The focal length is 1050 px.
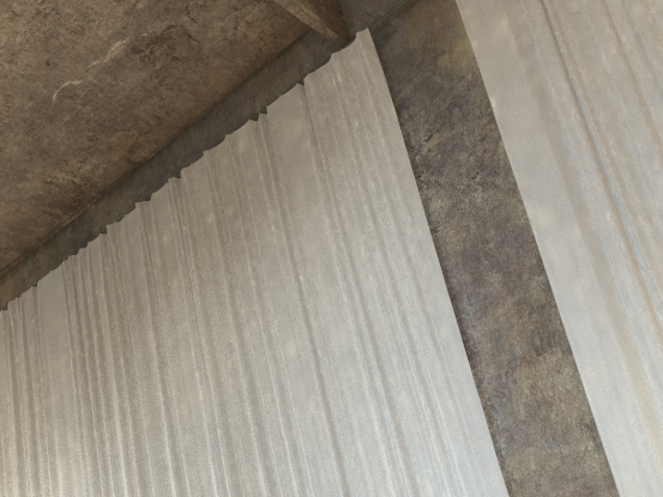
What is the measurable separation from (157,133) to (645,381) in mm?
7096

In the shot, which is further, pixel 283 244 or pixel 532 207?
pixel 283 244

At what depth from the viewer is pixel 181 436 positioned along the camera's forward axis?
1134 cm

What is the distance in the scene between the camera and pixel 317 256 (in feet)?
35.8

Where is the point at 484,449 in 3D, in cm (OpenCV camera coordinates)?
(132, 173, 900)

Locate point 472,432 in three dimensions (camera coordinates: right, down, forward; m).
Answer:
(1.23, 1.61, 9.13)

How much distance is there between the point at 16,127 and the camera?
1252 cm

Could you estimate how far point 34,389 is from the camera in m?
13.4

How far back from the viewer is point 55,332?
1347 centimetres

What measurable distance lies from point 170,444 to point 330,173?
3.43 metres

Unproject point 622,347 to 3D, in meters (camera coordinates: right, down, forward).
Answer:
(2.31, 0.80, 8.48)

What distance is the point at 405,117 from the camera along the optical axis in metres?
11.0

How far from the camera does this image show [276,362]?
10.9 m

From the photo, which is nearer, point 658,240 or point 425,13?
point 658,240

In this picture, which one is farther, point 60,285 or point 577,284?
point 60,285

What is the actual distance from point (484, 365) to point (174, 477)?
3.84m

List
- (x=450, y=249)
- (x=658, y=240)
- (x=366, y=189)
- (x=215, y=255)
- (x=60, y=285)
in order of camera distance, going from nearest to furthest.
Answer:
(x=658, y=240) < (x=450, y=249) < (x=366, y=189) < (x=215, y=255) < (x=60, y=285)

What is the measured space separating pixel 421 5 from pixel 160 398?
5.08m

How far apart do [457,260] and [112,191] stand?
565cm

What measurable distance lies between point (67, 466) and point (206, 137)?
171 inches

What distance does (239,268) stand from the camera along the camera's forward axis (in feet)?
38.0

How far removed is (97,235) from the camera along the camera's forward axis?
1377 centimetres

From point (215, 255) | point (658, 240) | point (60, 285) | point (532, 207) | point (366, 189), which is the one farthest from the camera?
point (60, 285)
